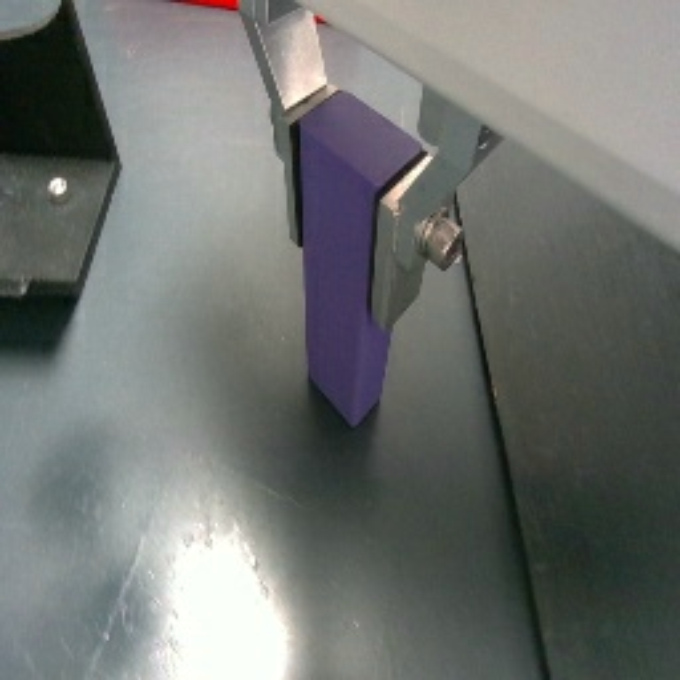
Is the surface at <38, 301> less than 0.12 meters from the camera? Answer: No.
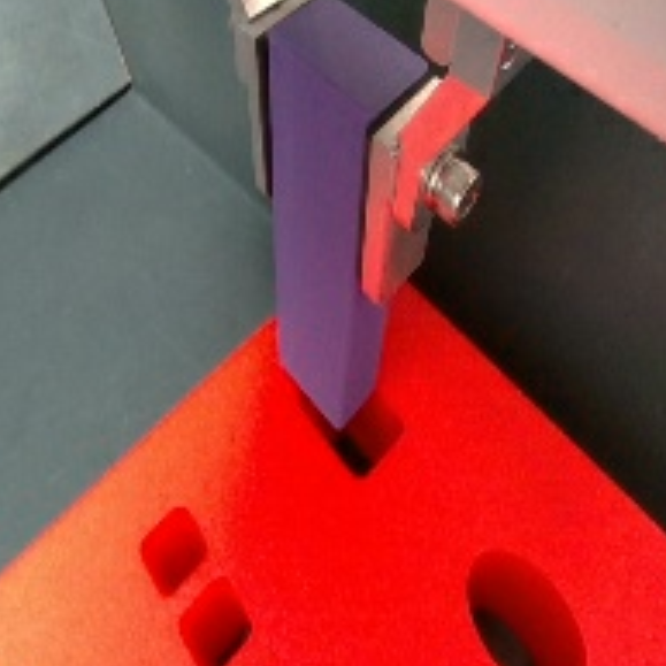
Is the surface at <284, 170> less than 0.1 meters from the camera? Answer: No.
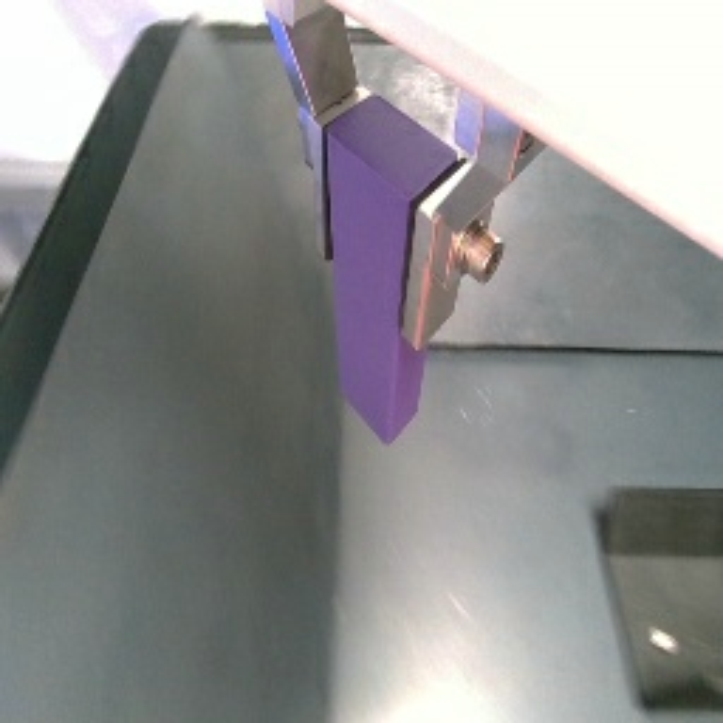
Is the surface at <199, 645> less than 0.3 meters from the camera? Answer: Yes.
